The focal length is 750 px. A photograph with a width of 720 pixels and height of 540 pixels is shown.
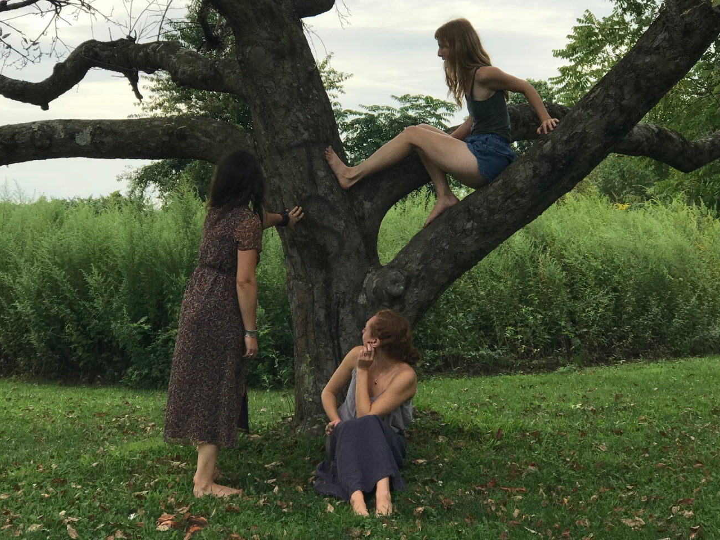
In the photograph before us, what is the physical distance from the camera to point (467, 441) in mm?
6716

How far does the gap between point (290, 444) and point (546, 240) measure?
33.0 ft

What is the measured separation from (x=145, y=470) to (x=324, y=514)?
1729 mm

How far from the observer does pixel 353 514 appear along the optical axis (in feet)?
15.2

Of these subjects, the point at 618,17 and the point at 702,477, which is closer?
the point at 702,477

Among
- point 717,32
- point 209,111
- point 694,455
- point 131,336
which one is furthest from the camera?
point 209,111

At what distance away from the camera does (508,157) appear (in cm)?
578

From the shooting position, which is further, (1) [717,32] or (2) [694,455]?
(2) [694,455]

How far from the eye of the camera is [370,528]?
4415 mm

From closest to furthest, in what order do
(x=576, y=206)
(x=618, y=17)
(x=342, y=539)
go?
(x=342, y=539) < (x=576, y=206) < (x=618, y=17)

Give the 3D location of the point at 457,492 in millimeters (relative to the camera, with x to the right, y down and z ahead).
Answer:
(683, 1565, 5277)

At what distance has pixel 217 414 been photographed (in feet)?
16.2

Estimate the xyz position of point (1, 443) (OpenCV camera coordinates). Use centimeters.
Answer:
(-358, 173, 745)

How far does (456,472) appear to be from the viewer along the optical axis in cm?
576

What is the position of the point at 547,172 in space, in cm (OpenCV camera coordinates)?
(133, -69, 530)

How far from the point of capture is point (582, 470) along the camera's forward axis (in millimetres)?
6038

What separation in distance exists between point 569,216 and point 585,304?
3027 mm

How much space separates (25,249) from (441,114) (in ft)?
76.0

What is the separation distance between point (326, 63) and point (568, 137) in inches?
1104

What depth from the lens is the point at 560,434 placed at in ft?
23.9

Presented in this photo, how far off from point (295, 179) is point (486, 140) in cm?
154

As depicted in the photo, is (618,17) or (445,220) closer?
(445,220)

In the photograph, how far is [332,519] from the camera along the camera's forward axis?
4.58 m
